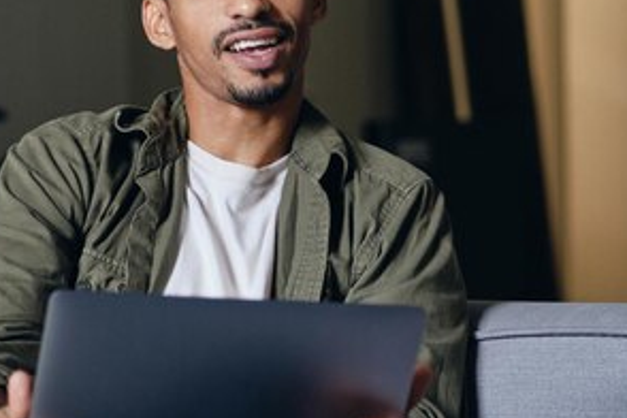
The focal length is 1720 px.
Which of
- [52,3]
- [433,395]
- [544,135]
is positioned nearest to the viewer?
[433,395]

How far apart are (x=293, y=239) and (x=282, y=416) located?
1.42ft

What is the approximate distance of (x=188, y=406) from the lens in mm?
1379

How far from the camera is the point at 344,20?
6837mm

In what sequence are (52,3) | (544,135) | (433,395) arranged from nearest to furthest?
(433,395) < (52,3) < (544,135)

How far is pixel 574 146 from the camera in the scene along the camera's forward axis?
7.96m

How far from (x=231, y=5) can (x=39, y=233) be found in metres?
0.31

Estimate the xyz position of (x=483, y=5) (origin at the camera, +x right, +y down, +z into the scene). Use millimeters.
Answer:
(732, -878, 7437)

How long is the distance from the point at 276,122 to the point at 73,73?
12.4 ft

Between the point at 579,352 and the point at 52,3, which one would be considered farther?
the point at 52,3

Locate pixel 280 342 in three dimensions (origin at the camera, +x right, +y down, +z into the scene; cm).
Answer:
(-3, 10, 135)

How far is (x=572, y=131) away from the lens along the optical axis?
797 centimetres

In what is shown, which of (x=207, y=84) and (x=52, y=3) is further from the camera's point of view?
(x=52, y=3)

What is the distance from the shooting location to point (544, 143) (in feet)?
25.4

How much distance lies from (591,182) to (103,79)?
2999 millimetres

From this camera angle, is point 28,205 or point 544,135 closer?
point 28,205

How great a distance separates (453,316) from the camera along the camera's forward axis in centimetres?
179

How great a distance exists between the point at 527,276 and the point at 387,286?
18.4 feet

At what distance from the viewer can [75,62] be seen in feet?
18.3

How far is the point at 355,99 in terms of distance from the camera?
691cm

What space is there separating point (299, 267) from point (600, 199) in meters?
6.25

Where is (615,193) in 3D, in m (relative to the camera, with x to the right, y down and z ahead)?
(1.39, -0.07, 7.87)

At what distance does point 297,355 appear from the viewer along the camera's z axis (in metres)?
1.36
